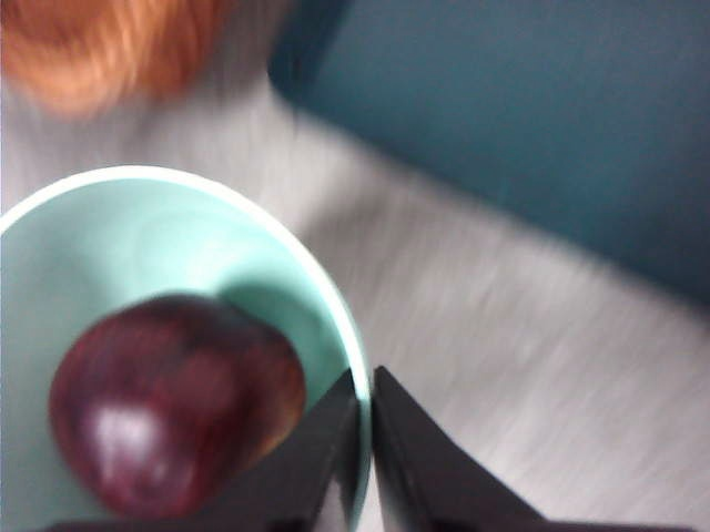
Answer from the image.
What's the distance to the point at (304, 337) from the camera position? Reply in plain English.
In camera coordinates, the point at (304, 337) has a depth of 16.2 cm.

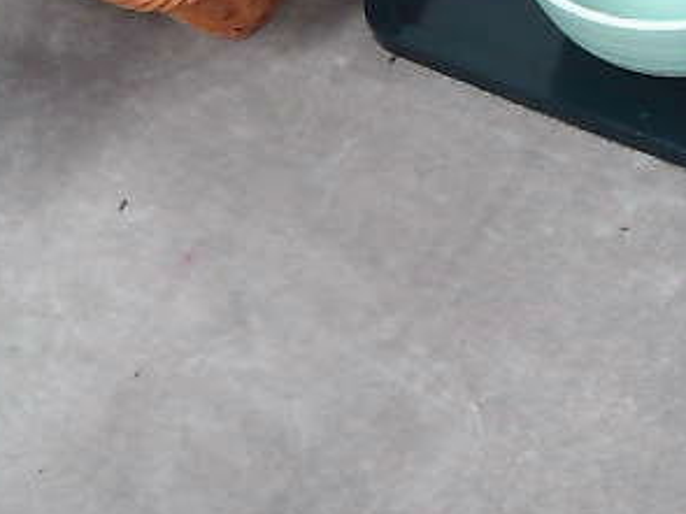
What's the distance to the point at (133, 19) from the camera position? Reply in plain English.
In camera coordinates, the point at (133, 19) has a depth of 47.5 cm.

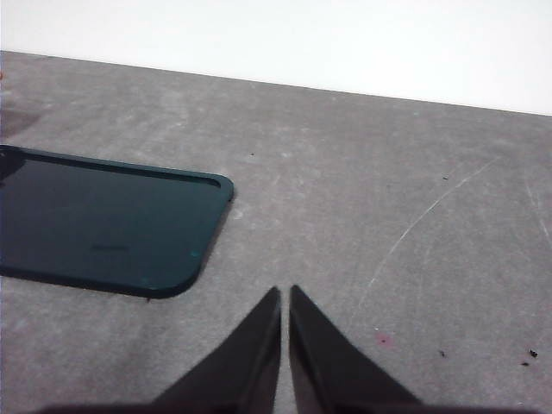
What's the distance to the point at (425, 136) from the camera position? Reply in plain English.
In camera coordinates, the point at (425, 136) has a depth of 54.8 cm.

